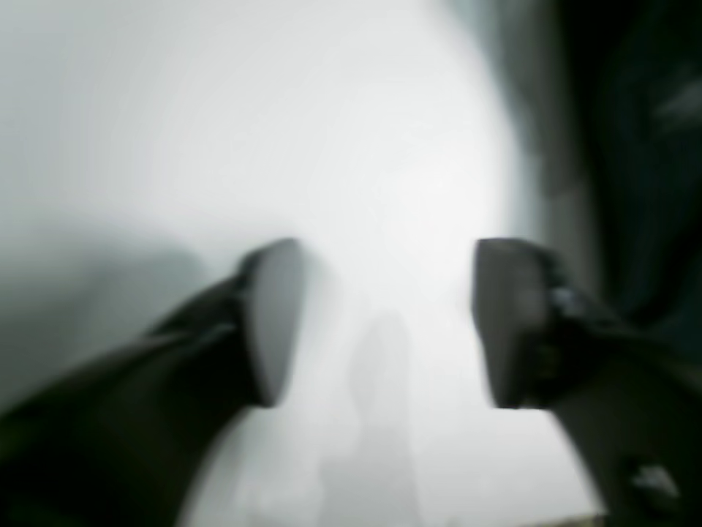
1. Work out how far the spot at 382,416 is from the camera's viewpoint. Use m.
approx. 0.178 meters
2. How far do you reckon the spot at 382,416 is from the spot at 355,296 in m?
approx. 0.055 meters
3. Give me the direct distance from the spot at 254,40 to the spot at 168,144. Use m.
approx. 0.062 meters
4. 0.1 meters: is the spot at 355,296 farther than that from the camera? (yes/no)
yes
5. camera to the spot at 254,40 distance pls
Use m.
approx. 0.191 meters
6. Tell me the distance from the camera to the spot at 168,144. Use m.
approx. 0.190 meters
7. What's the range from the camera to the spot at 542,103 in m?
approx. 0.177 meters
